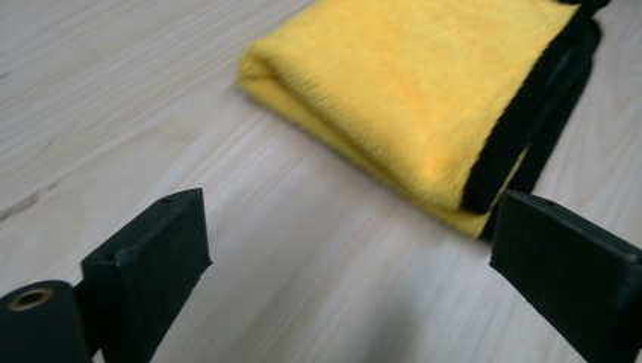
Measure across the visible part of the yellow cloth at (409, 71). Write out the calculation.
Actual size: about 12.7 cm
Endpoints: (289, 21), (502, 111)
Size in pixels = sqrt((502 - 289)^2 + (111 - 21)^2) = 231 px
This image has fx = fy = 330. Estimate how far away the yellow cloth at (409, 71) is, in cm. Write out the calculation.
Depth = focal length * actual size / size in pixels = 330 * 12.7 / 231 = 18.1 cm
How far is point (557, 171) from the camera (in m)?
0.169
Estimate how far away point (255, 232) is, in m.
0.144
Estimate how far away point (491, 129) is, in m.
0.163
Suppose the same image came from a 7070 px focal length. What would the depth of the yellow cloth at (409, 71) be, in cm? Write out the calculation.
Depth = focal length * actual size / size in pixels = 7070 * 12.7 / 231 = 388.7 cm
